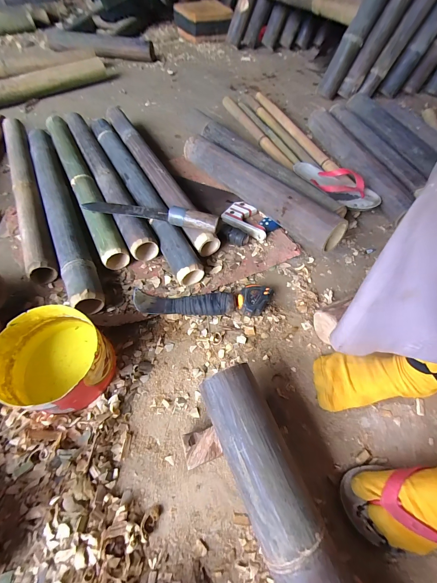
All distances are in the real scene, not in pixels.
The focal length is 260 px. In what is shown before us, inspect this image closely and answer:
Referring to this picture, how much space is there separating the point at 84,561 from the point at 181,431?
18.1 cm

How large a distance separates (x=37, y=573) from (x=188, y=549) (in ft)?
0.611

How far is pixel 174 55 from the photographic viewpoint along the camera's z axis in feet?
3.901

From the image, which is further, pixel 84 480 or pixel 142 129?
pixel 142 129

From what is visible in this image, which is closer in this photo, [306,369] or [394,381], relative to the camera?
[394,381]

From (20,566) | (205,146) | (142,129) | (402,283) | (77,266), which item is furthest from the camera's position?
(142,129)

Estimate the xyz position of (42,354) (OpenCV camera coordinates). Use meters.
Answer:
(-0.297, 0.106, 0.436)

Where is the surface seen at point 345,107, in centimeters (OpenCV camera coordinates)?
(40.2, -58.1, 82.7)

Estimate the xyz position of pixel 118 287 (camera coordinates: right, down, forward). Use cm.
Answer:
(-20.9, -0.9, 53.7)

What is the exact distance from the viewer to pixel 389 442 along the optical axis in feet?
1.382

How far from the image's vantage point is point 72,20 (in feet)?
4.756

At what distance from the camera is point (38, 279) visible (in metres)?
0.536

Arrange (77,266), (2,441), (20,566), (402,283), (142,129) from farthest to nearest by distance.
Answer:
(142,129) > (77,266) > (2,441) > (20,566) > (402,283)

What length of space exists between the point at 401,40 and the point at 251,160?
26.49 inches

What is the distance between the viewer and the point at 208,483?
383 mm

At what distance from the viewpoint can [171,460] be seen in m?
0.395

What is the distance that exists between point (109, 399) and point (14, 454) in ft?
0.458

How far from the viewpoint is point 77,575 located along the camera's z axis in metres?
0.312

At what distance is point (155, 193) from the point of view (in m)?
0.628

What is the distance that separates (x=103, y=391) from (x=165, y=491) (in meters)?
0.175

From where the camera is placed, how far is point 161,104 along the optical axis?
97.2cm

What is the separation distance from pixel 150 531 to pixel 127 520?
35 mm

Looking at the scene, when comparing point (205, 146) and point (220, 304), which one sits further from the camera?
point (205, 146)
